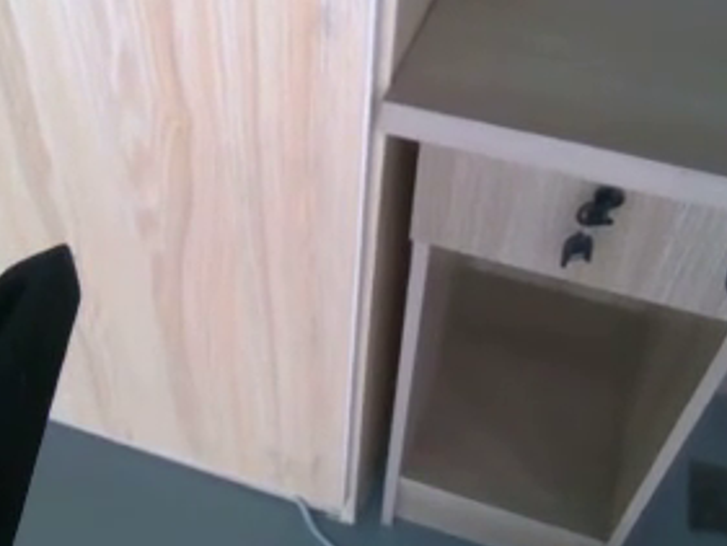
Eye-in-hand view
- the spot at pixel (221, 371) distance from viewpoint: 35.7 inches
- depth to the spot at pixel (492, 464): 41.6 inches
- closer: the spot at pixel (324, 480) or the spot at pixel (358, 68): the spot at pixel (358, 68)
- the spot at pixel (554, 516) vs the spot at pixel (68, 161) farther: the spot at pixel (554, 516)
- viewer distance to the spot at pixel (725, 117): 24.6 inches
